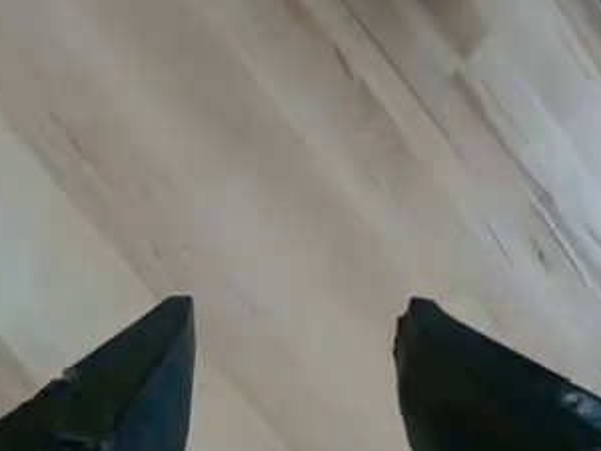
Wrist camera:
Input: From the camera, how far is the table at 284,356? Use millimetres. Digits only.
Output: 233
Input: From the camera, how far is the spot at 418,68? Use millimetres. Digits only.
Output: 297
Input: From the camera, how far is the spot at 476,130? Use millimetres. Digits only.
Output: 310
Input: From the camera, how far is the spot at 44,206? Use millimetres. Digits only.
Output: 196
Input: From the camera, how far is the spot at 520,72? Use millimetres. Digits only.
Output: 336
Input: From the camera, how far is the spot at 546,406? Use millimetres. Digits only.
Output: 70
